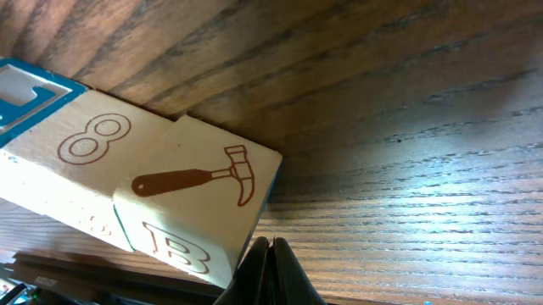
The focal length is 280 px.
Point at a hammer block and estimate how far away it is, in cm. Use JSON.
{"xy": [199, 183], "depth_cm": 6.7}
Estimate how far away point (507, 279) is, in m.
0.083
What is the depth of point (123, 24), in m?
0.065
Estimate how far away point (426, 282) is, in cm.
9.8
